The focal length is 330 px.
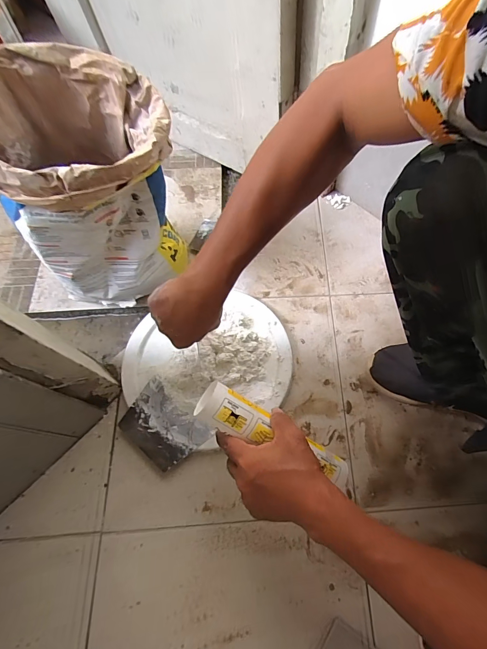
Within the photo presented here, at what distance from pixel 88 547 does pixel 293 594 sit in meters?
0.323

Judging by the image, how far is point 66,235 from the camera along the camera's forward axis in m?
0.546

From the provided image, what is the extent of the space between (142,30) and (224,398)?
0.820 meters

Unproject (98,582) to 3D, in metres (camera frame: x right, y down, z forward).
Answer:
(-0.208, 0.389, 0.519)

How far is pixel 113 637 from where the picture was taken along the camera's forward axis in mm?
490

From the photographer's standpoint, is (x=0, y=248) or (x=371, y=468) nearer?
(x=371, y=468)

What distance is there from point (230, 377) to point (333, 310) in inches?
9.95

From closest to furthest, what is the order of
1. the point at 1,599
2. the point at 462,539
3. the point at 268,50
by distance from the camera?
the point at 462,539, the point at 1,599, the point at 268,50

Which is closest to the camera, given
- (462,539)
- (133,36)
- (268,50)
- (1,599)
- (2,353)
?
(2,353)

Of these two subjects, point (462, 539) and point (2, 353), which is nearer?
point (2, 353)

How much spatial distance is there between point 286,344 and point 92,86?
0.471 meters

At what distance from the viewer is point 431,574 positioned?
0.250 meters

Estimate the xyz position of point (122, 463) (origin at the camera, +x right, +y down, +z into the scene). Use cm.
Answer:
(-19.5, 23.9, 58.9)

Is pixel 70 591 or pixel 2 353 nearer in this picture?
pixel 2 353

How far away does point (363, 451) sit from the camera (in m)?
0.551

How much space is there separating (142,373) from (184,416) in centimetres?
11.9

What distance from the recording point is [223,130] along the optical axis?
83.5 centimetres

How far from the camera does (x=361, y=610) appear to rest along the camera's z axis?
45.6 centimetres

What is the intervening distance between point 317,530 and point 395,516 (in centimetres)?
28.7

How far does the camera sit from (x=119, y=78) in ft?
1.544

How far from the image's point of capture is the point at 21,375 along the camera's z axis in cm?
44.6

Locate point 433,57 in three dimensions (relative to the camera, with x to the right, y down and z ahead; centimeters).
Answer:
(13.1, -18.0, 21.5)

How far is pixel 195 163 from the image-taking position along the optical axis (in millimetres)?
950
